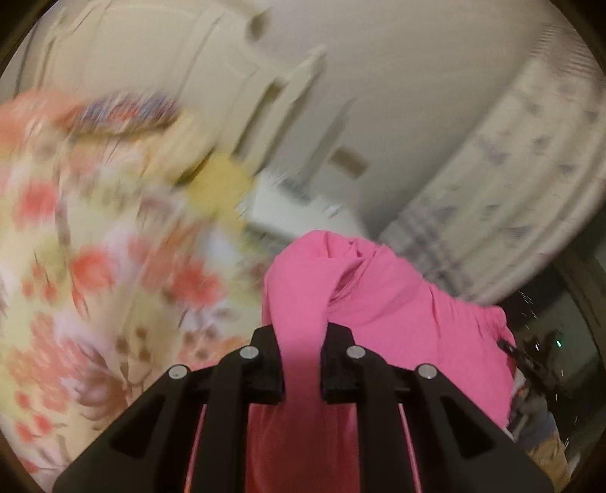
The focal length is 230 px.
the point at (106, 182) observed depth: 194 millimetres
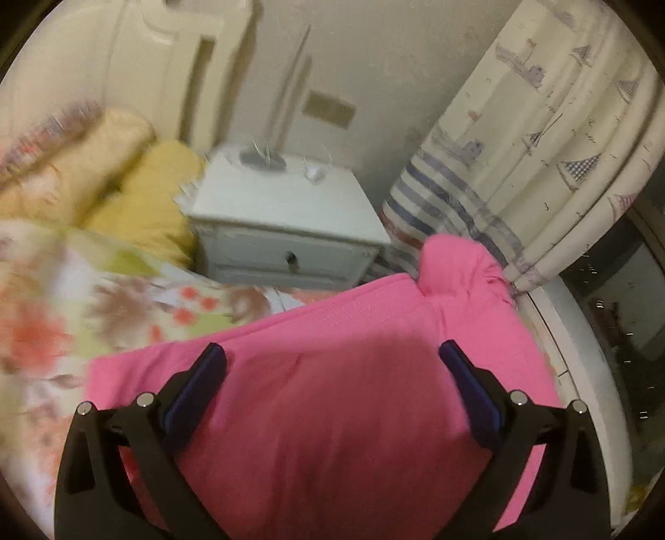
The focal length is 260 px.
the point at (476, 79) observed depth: 510 millimetres
